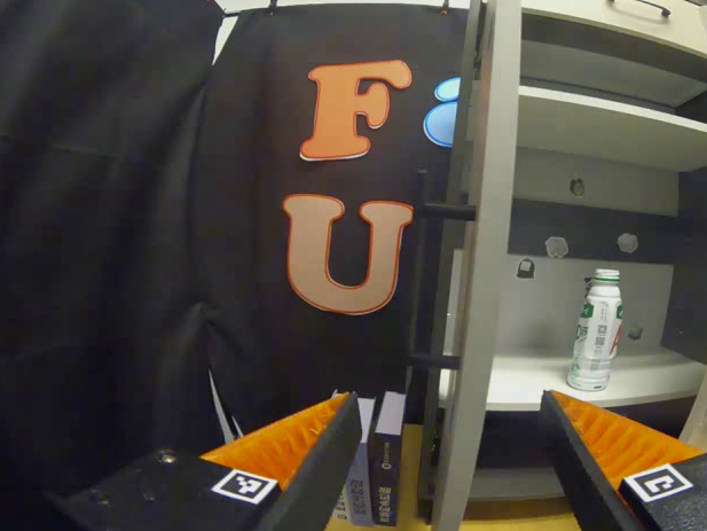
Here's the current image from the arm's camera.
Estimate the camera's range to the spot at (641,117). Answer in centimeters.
~33.6 cm.
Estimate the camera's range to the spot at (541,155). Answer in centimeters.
~60.4 cm.
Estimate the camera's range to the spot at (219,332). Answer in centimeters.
~94.2 cm.
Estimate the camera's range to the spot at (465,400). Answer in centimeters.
~17.0 cm.
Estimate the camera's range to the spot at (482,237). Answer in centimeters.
~16.0 cm.
